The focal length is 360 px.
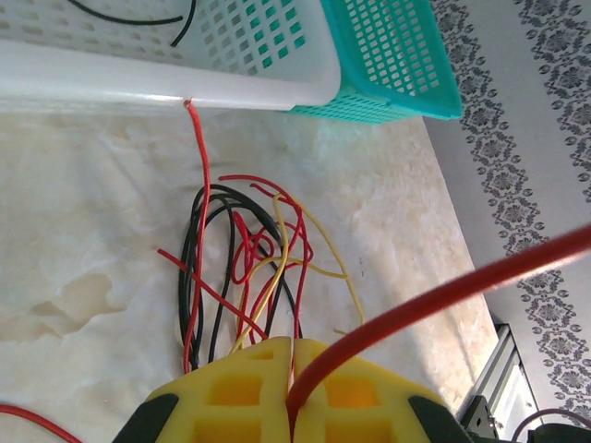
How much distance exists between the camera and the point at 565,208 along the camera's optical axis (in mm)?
575

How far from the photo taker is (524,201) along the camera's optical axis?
24.02 inches

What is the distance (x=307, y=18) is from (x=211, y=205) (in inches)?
5.72

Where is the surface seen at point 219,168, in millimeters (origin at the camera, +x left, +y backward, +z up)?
(55, -286, 44)

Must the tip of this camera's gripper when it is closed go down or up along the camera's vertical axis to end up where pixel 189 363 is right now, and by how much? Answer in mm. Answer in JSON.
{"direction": "down", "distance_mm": 52}

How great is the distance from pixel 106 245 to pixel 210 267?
0.071 meters

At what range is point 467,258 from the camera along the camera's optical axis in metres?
0.606

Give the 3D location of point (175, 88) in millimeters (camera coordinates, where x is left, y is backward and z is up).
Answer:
(46, -146, 55)

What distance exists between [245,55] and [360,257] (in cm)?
22.9

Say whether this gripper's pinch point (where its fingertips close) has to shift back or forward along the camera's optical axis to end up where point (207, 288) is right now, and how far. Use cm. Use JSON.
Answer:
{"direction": "forward", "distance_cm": 13.3}

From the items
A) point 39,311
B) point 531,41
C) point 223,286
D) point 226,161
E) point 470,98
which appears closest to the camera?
point 39,311

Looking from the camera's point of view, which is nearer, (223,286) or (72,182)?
(72,182)

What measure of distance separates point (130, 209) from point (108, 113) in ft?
0.214

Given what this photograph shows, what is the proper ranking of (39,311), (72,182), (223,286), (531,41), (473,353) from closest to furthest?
(39,311) → (72,182) → (223,286) → (473,353) → (531,41)

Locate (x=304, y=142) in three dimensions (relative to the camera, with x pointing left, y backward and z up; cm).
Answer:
(-1.5, -37.2, 8.4)

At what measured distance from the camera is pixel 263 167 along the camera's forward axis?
0.322 meters

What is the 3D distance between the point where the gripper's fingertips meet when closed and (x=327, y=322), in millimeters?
242

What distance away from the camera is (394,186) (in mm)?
487

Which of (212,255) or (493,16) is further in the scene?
(493,16)

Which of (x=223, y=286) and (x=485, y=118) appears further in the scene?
(x=485, y=118)

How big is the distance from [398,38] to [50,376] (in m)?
0.492

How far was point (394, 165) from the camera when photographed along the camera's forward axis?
504 mm

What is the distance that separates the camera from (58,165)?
0.205 m

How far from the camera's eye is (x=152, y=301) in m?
0.223

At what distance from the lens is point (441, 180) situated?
2.020 feet

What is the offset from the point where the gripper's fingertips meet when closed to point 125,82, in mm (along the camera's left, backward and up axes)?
(60, -37, 86)

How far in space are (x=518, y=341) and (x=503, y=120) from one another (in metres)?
0.395
